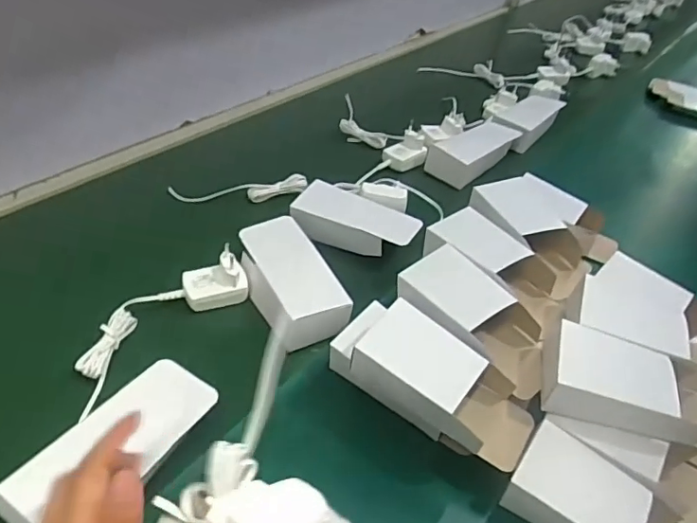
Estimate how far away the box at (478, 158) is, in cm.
80.2
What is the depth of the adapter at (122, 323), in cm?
50.4
